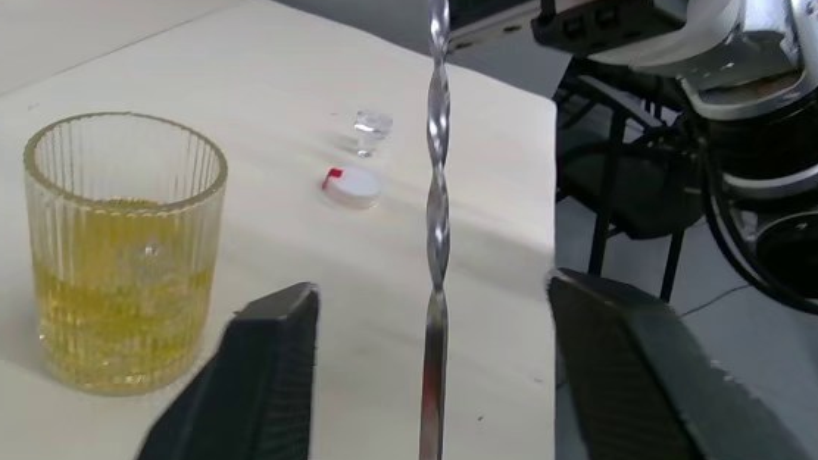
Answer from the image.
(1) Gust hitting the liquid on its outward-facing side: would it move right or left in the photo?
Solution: right
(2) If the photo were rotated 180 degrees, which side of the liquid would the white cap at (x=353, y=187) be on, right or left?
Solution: left
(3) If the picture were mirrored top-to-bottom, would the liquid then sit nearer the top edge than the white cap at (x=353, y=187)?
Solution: yes
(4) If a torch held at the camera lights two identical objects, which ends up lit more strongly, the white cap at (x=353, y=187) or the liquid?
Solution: the liquid
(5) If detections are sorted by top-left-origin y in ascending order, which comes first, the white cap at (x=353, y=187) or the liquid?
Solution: the white cap
